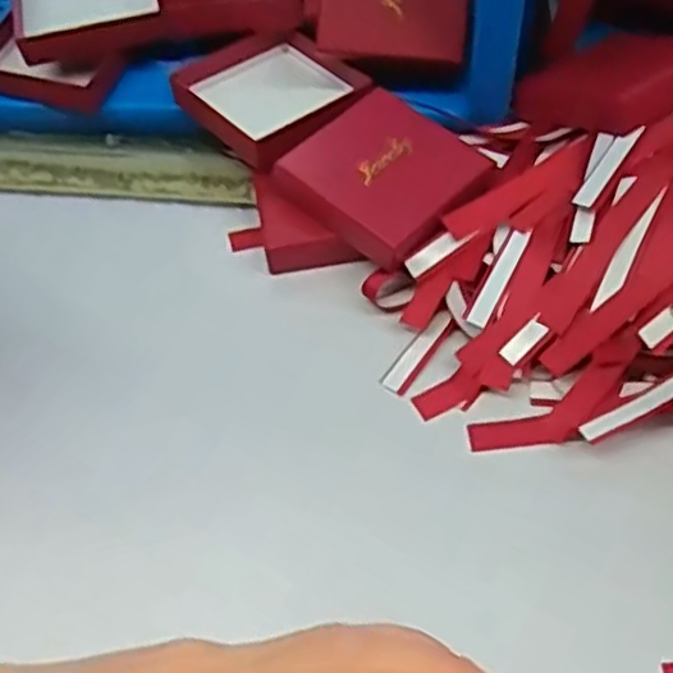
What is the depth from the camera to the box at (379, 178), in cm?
46.6
